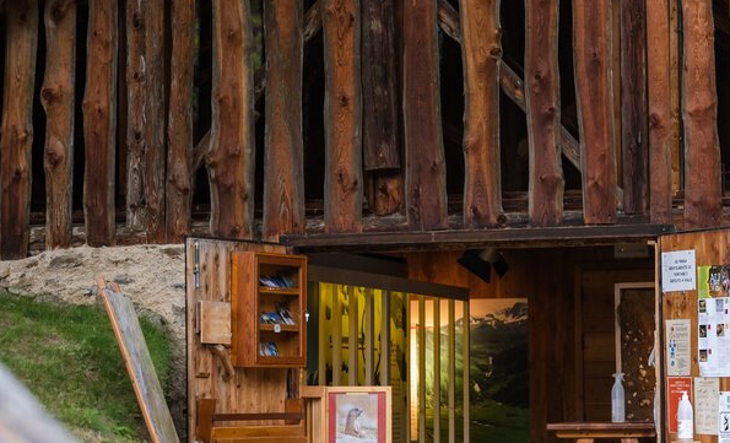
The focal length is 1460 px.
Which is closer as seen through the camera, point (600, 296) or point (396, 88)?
point (396, 88)

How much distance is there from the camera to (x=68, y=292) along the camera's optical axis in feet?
32.1

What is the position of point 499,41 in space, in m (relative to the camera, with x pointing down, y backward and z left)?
(-1.12, -9.04, -0.84)

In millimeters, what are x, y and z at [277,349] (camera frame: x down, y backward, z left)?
(815, -9397, 555)

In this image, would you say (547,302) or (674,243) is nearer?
(674,243)

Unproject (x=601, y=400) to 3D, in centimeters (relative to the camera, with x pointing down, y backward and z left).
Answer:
(171, -1388, -226)

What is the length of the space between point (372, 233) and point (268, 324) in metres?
0.87

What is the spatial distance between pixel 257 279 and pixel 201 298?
40 centimetres

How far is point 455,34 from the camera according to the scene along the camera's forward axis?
360 inches

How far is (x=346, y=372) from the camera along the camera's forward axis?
40.4ft

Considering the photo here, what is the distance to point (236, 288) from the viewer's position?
29.5 feet

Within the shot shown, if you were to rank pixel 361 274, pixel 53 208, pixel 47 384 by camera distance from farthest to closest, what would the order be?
1. pixel 361 274
2. pixel 53 208
3. pixel 47 384

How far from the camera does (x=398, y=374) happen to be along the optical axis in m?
13.3

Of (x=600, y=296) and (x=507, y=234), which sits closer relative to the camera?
(x=507, y=234)

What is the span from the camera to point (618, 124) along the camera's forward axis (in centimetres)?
883

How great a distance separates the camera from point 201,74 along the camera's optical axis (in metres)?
11.9

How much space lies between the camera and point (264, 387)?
9.24 metres

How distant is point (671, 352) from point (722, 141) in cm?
453

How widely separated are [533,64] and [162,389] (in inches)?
120

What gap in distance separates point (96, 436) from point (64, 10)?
3.32 m

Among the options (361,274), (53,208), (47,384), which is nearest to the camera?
(47,384)

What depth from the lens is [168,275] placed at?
960 centimetres

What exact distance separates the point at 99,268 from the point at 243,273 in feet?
3.99
